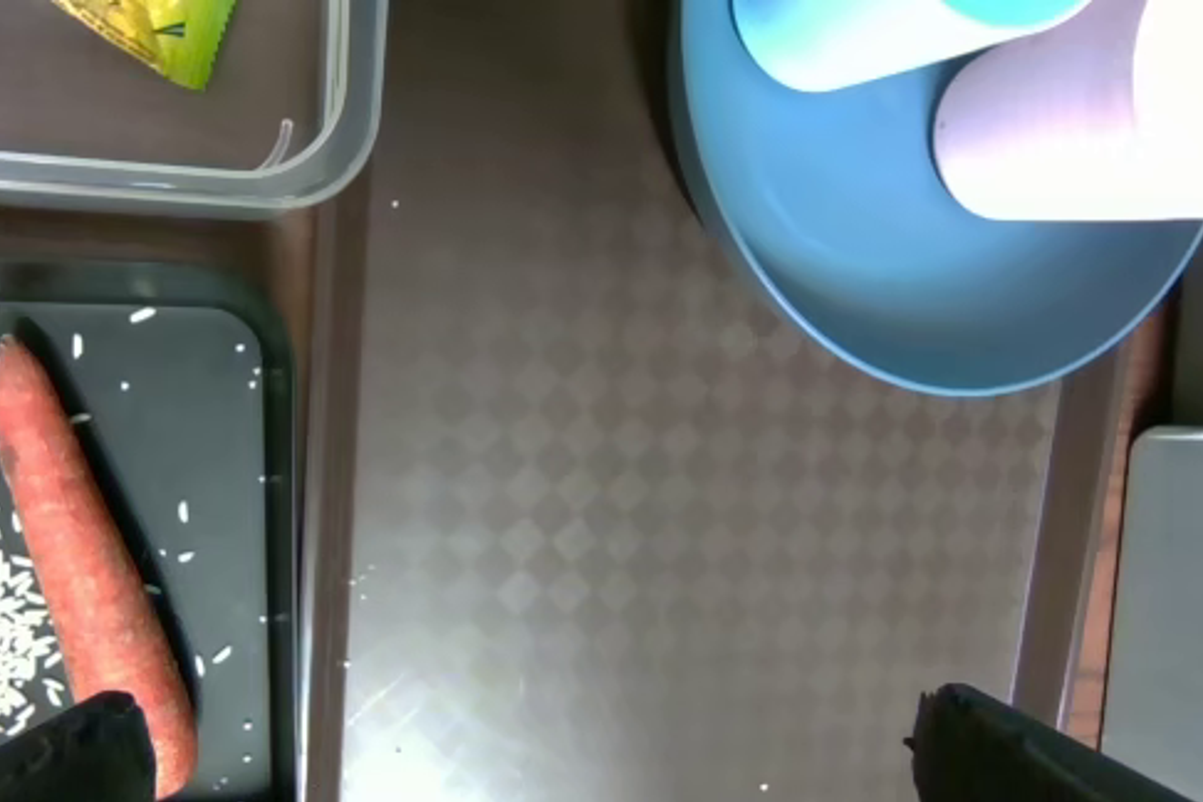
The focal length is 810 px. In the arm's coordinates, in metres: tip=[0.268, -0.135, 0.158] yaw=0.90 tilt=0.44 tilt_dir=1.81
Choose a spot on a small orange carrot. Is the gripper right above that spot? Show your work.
Small orange carrot: at (87, 595)
Spot straight below the gripper: (378, 494)
Error right in the image ~ -0.080 m
Error up in the image ~ -0.021 m
Image right, in the arm's axes = (cos(yaw), sin(yaw)) = (cos(0.90), sin(0.90)) = (0.622, 0.783)
Image up, in the arm's axes = (-sin(yaw), cos(yaw)) = (-0.783, 0.622)
Move = error right * image right + error up * image up = -0.080 * (0.622, 0.783) + (-0.021) * (-0.783, 0.622) = (-0.033, -0.076) m
New position = tip + move = (0.268, -0.135) + (-0.033, -0.076) = (0.235, -0.211) m
Distance to move = sqrt((-0.033)**2 + (-0.076)**2) = 0.083 m
Lined up (within 0.02 m)? 0.083 >= 0.02, so no
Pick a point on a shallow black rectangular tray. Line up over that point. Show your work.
Shallow black rectangular tray: at (273, 493)
Spot straight below the gripper: (378, 494)
Error right in the image ~ -0.031 m
Error up in the image ~ 0.001 m
Image right, in the arm's axes = (cos(yaw), sin(yaw)) = (cos(0.90), sin(0.90)) = (0.622, 0.783)
Image up, in the arm's axes = (-sin(yaw), cos(yaw)) = (-0.783, 0.622)
Move = error right * image right + error up * image up = -0.031 * (0.622, 0.783) + 0.001 * (-0.783, 0.622) = (-0.020, -0.024) m
New position = tip + move = (0.268, -0.135) + (-0.020, -0.024) = (0.248, -0.159) m
Distance to move = sqrt((-0.020)**2 + (-0.024)**2) = 0.031 m
Already lined up (within 0.02 m)? 0.031 >= 0.02, so no
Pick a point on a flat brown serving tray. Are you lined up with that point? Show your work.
Flat brown serving tray: at (691, 570)
Spot straight below the gripper: (378, 494)
Error right in the image ~ 0.108 m
Error up in the image ~ -0.032 m
Image right, in the arm's axes = (cos(yaw), sin(yaw)) = (cos(0.90), sin(0.90)) = (0.622, 0.783)
Image up, in the arm's axes = (-sin(yaw), cos(yaw)) = (-0.783, 0.622)
Move = error right * image right + error up * image up = 0.108 * (0.622, 0.783) + (-0.032) * (-0.783, 0.622) = (0.092, 0.065) m
New position = tip + move = (0.268, -0.135) + (0.092, 0.065) = (0.360, -0.070) m
Distance to move = sqrt(0.092**2 + 0.065**2) = 0.113 m
Lined up (within 0.02 m)? 0.113 >= 0.02, so no
